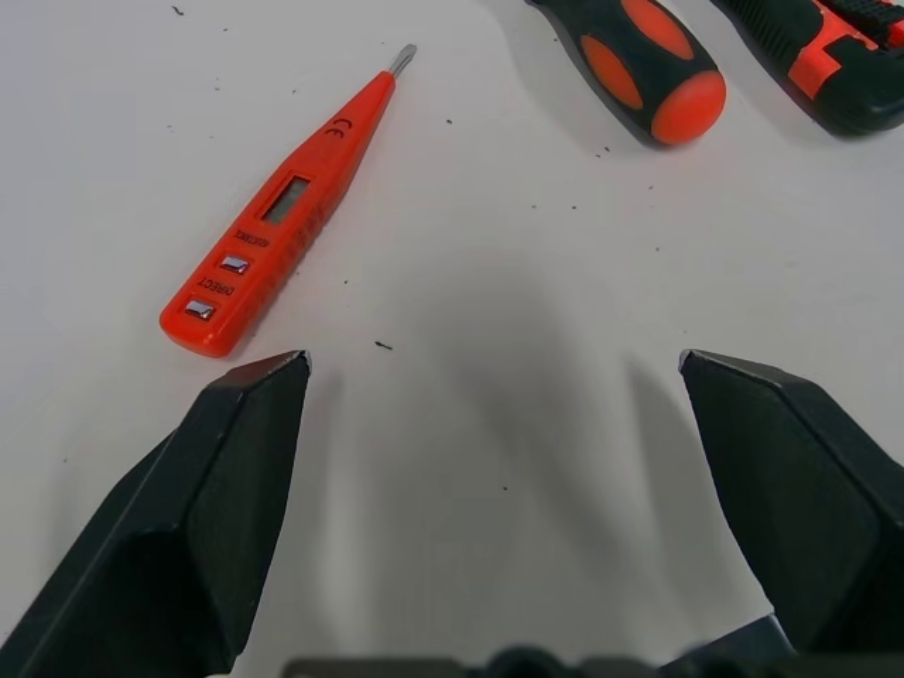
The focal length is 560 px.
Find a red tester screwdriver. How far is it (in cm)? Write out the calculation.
Location: (281, 213)
Edge pixels: (271, 175), (327, 219)
Size in the image = √((327 − 271)² + (219 − 175)²) = 71 px
Real size ≈ 1.8 cm
Distance from the camera = focal length × real size ÷ size in the image = 560 × 1.8 ÷ 71 = 14.2 cm
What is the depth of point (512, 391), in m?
0.127
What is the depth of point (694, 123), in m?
0.151
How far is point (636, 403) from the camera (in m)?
0.125
